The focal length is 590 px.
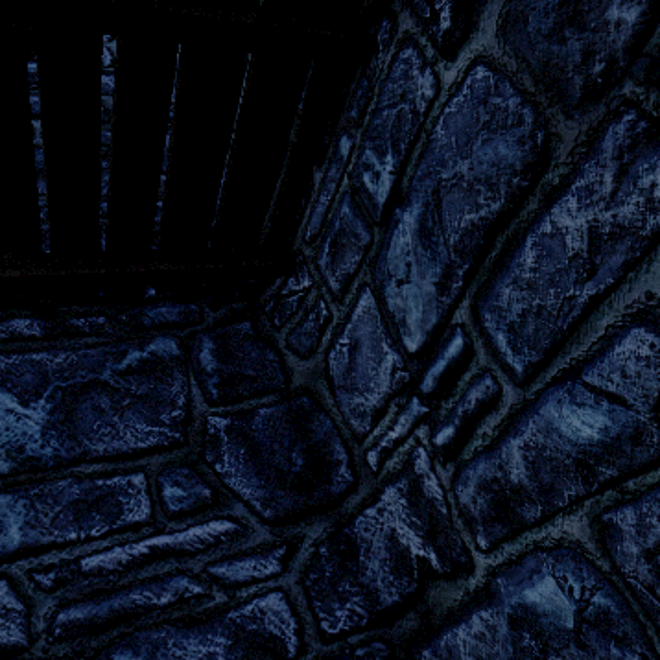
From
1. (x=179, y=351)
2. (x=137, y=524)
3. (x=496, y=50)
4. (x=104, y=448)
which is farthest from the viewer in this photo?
(x=179, y=351)

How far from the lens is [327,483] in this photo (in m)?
3.29

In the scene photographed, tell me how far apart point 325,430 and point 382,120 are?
167 cm

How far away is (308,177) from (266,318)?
0.99 metres

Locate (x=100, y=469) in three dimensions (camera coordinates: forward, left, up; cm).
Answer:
(309, 121, -75)

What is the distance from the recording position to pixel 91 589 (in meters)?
2.71

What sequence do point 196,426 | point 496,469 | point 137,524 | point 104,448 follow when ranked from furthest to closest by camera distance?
point 196,426 → point 104,448 → point 137,524 → point 496,469

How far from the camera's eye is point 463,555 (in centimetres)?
242

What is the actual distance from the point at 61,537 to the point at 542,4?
2949mm

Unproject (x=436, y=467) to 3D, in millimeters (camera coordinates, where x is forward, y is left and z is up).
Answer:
(2543, -468, -608)

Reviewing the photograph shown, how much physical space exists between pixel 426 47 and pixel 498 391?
4.47 ft

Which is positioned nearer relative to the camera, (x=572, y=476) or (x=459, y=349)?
(x=572, y=476)

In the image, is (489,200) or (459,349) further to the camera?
(459,349)

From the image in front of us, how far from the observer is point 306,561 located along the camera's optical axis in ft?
10.1

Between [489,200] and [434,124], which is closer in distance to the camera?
[489,200]

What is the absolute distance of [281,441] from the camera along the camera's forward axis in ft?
11.4

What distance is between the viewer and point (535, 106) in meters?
1.92

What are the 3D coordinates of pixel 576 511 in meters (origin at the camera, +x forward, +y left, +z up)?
(1.88, -0.81, -0.60)

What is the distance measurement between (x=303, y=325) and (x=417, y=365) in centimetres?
118

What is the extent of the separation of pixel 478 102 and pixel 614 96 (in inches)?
22.1

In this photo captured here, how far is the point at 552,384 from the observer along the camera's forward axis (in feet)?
6.35

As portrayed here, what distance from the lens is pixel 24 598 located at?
260cm

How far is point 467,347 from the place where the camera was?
2.30m
